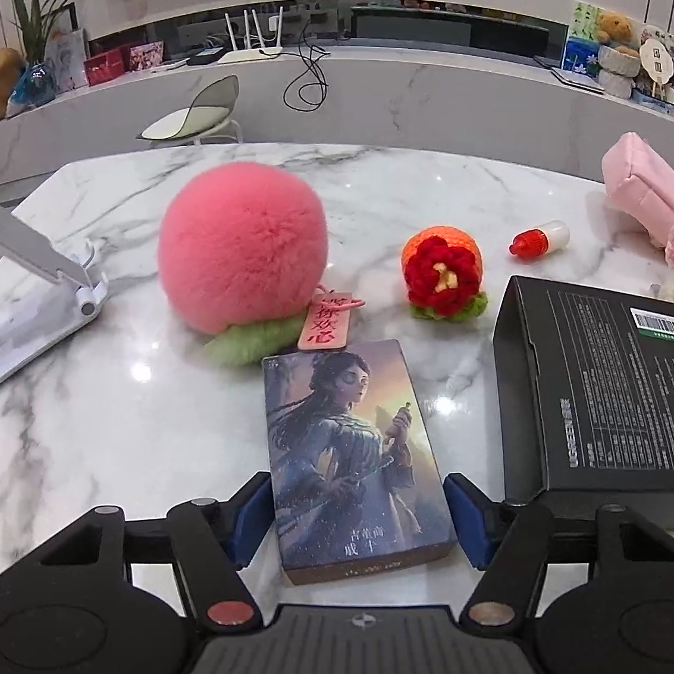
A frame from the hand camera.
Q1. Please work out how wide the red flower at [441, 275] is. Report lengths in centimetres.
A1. 3.6 cm

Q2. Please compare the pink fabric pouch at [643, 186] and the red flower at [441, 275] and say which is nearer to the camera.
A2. The red flower

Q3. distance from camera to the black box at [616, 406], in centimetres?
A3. 14.7 cm

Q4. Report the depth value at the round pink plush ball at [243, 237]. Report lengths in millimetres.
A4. 168 mm

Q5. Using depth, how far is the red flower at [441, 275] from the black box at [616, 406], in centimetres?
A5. 9.7 cm

